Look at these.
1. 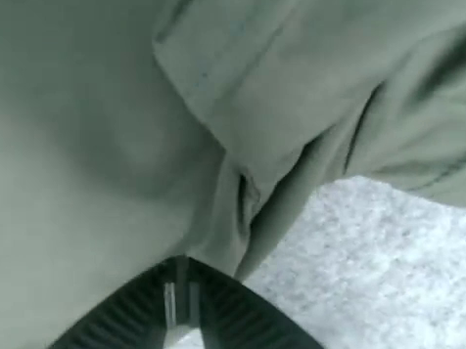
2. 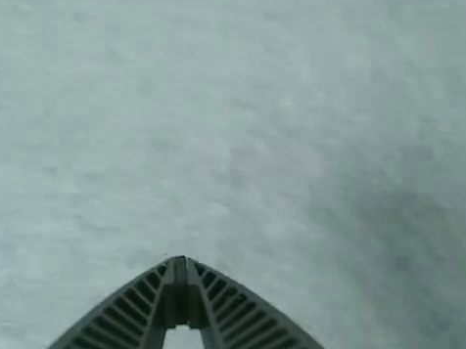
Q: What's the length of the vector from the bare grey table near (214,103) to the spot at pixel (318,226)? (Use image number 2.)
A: Roughly 5.5 inches.
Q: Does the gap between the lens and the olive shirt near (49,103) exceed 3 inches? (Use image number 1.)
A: Yes.
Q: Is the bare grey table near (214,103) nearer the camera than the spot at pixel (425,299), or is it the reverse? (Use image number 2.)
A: I'd say the spot at pixel (425,299).
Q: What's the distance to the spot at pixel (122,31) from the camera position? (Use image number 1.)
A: I'd say 4.3 inches.
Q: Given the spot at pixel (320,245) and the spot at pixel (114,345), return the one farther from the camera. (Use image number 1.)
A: The spot at pixel (320,245), I'd say.
